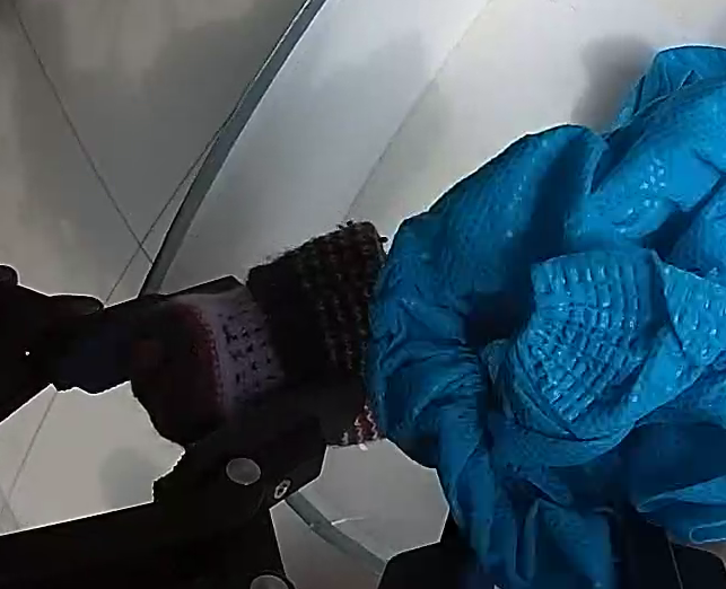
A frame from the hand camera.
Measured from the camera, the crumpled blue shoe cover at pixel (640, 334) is 8.1 cm away.
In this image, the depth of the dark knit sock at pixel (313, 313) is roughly 16.6 cm.
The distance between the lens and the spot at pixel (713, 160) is 8.7 cm.
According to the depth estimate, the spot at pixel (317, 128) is 25.7 cm from the camera.
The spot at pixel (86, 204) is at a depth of 127.7 cm.
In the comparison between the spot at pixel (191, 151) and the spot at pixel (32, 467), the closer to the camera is the spot at pixel (191, 151).
